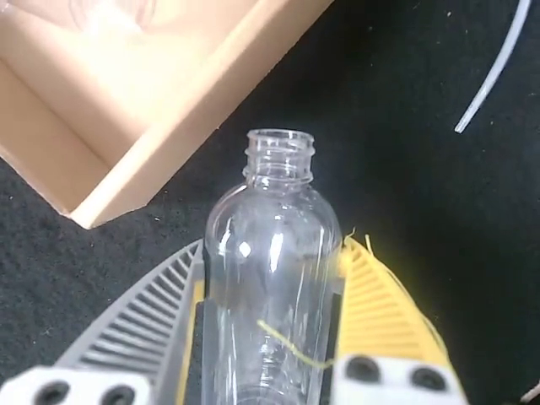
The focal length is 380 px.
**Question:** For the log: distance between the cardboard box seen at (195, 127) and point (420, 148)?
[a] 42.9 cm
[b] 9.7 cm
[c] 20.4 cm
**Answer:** b

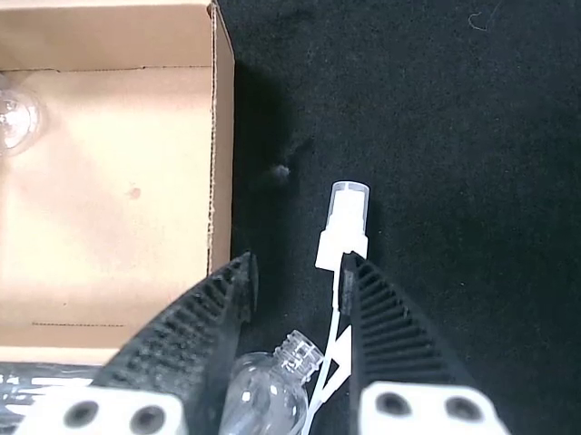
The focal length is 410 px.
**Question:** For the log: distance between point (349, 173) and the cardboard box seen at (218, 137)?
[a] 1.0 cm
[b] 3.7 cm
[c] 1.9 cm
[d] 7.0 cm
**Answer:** d

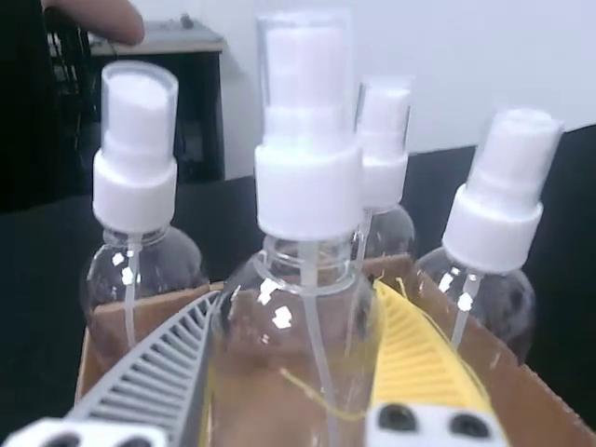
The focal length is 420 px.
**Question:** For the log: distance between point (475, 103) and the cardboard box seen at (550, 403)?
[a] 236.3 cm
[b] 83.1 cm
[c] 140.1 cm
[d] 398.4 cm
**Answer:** b

